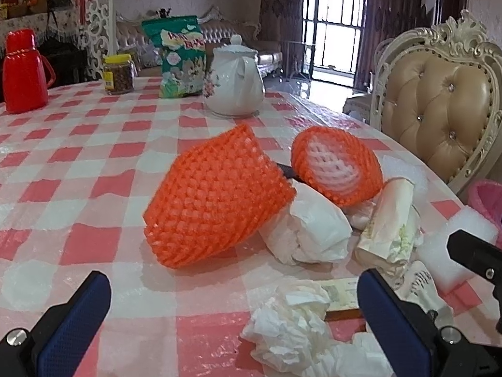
A vertical partition drawn in the image halfway between the white teapot at (x=236, y=80) and the red thermos at (x=24, y=72) splits the picture in two. Which part holds the red thermos at (x=24, y=72): left or right?
A. right
B. left
Answer: B. left
After img = np.fliplr(img), which side of the white teapot at (x=236, y=80) is the red thermos at (x=24, y=72) on, right or left?
A. right
B. left
Answer: A. right
